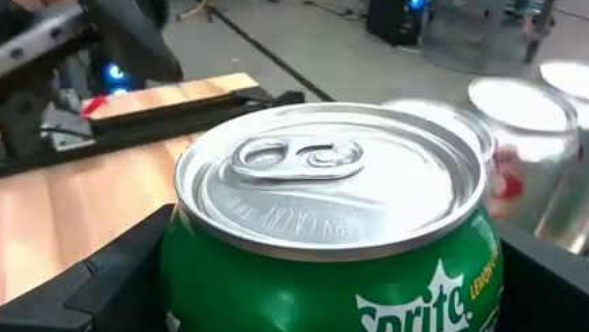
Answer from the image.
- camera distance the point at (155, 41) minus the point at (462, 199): 10.4 cm
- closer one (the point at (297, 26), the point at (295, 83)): the point at (295, 83)
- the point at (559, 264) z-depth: 7.4 cm
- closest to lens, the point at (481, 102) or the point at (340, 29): the point at (481, 102)
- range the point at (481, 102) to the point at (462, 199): 17.0 cm
